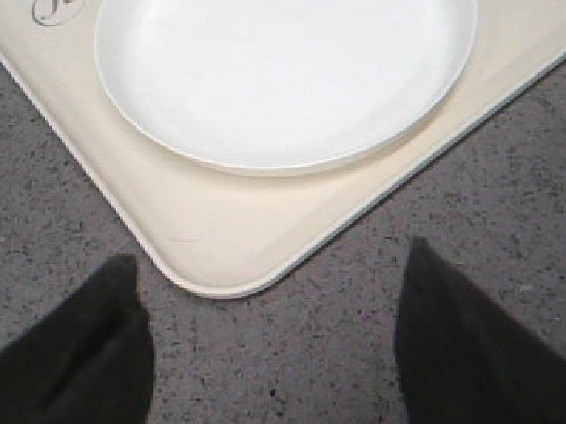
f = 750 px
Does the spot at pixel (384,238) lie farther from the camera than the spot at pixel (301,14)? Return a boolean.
False

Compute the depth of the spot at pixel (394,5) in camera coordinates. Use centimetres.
37.0 cm

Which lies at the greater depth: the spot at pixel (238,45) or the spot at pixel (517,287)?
The spot at pixel (238,45)

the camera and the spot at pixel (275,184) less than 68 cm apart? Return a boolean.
True

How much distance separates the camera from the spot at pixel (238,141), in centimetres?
33.8 cm

